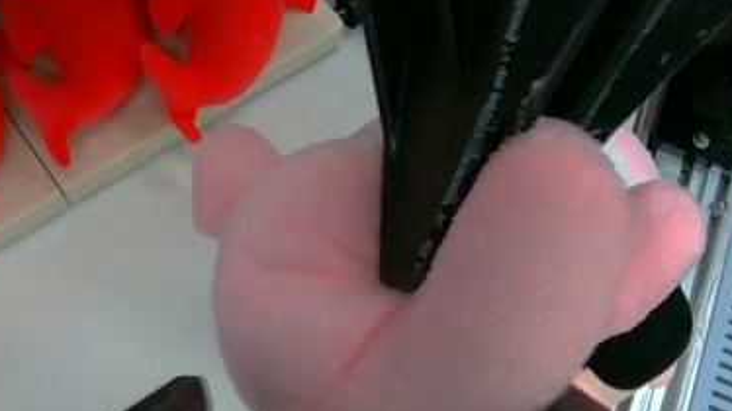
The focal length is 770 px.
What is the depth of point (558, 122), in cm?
12.3
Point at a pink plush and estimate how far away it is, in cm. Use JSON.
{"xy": [408, 402], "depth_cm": 12.9}
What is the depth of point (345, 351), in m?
0.136
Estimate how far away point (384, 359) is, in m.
0.131
